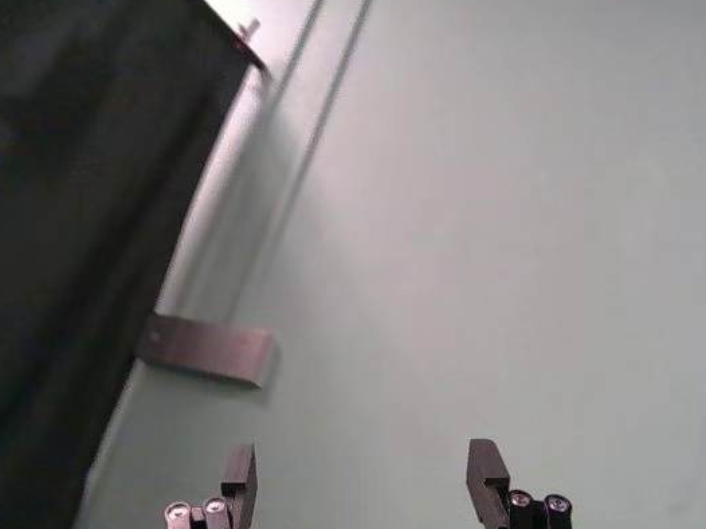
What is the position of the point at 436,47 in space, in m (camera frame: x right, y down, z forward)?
(0.171, -0.444, 1.087)

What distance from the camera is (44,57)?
82.4cm

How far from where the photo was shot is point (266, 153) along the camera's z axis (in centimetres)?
111.8

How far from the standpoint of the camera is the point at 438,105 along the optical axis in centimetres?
101.8

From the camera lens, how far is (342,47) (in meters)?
1.19

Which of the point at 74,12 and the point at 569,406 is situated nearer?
the point at 569,406

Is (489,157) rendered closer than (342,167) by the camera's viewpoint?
Yes

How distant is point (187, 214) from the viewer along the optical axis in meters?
1.08

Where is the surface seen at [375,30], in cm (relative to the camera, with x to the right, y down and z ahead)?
(4.8, -52.2, 117.6)

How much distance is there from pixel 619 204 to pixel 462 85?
0.38m

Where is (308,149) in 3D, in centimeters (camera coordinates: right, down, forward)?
(-9.3, -23.5, 107.9)

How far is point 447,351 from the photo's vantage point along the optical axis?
2.627ft

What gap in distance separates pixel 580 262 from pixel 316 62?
73.6cm

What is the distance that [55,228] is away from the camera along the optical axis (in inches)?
33.54

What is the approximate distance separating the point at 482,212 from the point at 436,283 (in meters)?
0.14

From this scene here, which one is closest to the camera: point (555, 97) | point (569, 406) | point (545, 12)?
point (569, 406)

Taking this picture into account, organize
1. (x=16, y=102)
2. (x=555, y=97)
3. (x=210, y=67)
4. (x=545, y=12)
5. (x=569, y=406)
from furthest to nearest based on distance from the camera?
(x=210, y=67) → (x=545, y=12) → (x=555, y=97) → (x=16, y=102) → (x=569, y=406)

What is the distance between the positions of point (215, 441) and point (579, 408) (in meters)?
0.55

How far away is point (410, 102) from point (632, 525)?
779 millimetres

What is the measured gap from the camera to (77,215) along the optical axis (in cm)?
88.1

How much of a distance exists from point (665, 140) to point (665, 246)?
7.31 inches

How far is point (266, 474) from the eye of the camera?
0.80 metres

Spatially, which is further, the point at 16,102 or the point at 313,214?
the point at 313,214
